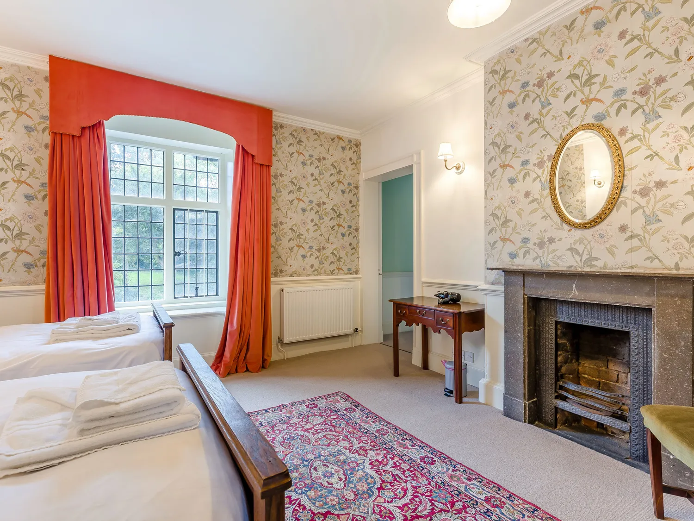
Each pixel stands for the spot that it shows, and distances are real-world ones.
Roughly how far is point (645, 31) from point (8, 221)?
174 inches

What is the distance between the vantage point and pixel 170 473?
84cm

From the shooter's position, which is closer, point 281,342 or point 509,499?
point 509,499

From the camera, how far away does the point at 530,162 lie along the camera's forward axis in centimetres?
246

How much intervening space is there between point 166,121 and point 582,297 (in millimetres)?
3813

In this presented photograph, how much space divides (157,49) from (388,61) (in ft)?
5.88

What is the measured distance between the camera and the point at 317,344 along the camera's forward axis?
4262 millimetres

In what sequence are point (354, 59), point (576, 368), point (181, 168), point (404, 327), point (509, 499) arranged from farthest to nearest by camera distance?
point (404, 327)
point (181, 168)
point (354, 59)
point (576, 368)
point (509, 499)

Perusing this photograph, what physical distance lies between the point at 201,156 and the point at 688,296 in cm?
420

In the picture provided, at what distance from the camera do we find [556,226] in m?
2.32

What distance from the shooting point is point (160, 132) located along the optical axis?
11.4 ft

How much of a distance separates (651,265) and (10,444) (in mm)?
2735

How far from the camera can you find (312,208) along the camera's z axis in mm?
4188

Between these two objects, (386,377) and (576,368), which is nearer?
(576,368)

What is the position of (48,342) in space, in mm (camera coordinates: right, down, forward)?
(-1710, 472, 2023)

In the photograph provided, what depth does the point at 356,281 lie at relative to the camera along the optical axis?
454 cm

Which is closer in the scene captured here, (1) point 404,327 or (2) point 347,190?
(2) point 347,190

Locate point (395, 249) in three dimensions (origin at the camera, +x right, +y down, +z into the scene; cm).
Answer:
(71, -16, 517)

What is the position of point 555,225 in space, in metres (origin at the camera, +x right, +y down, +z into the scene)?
(1.37, -0.23, 2.32)

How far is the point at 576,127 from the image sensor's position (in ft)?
7.26

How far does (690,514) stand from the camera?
1519 millimetres

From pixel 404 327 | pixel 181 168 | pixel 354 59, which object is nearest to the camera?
pixel 354 59

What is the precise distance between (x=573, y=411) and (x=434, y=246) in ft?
5.95
